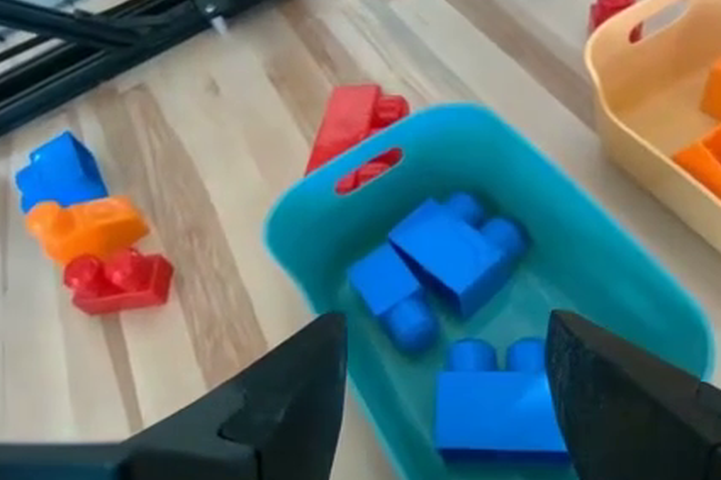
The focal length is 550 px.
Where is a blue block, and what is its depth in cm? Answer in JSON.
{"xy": [58, 178], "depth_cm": 43.8}
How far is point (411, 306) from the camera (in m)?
0.31
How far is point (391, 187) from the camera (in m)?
0.34
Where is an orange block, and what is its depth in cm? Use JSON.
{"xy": [95, 228], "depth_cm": 39.5}
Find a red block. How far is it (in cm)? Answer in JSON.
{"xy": [122, 284], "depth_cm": 36.8}
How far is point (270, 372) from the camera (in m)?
0.08
